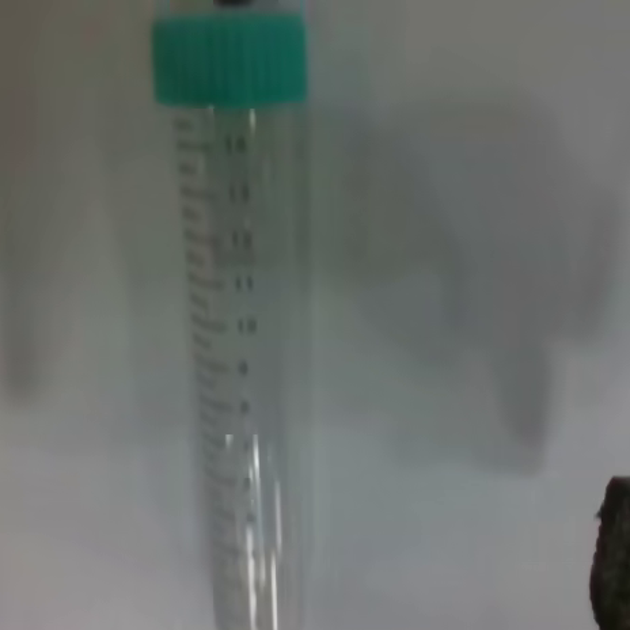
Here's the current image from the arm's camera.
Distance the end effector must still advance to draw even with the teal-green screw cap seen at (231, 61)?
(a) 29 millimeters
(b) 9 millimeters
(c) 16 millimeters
a

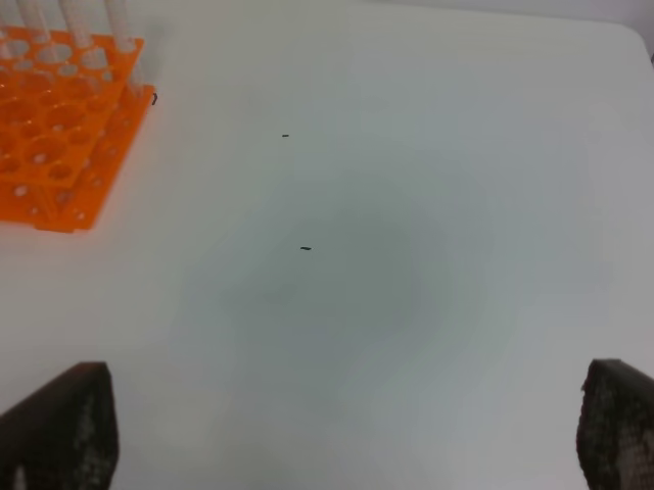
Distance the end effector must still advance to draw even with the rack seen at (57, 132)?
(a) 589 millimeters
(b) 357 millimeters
b

